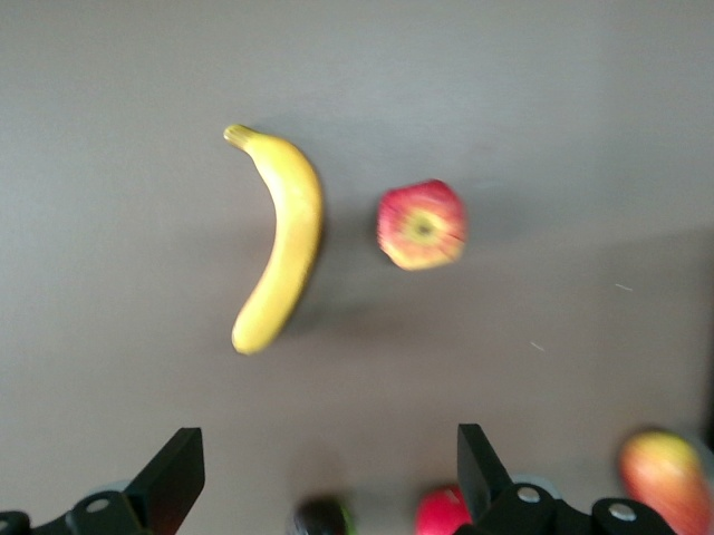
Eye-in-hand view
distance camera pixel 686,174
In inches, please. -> 13.7 in
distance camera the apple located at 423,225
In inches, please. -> 12.1 in
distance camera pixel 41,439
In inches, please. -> 16.9 in
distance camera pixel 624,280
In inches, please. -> 14.7 in
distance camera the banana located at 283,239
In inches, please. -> 13.6 in
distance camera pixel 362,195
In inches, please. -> 14.2 in
